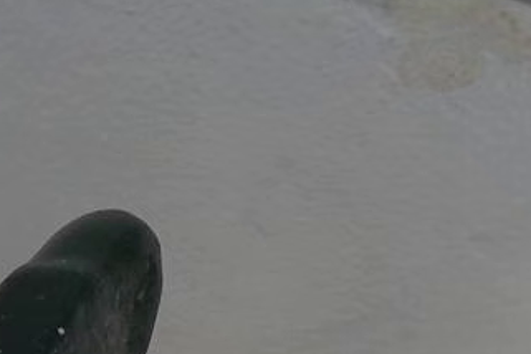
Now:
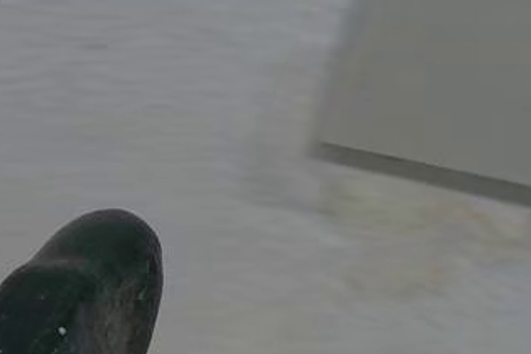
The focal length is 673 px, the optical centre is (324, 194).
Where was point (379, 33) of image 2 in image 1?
out of view
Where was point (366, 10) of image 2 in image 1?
out of view
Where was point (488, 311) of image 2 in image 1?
[509, 104]
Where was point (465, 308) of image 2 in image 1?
[490, 100]
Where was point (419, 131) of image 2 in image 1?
out of view
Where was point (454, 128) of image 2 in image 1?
out of view
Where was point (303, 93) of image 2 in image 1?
out of view
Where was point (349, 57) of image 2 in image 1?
out of view
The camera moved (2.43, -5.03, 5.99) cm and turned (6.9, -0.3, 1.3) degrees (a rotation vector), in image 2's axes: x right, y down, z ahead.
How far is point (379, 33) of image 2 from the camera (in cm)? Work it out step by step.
In image 1: out of view, so can't triangulate
Depth by eye ≈ 19.3 cm
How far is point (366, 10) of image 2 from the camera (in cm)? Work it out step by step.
In image 1: out of view, so can't triangulate
Depth by eye ≈ 19.0 cm
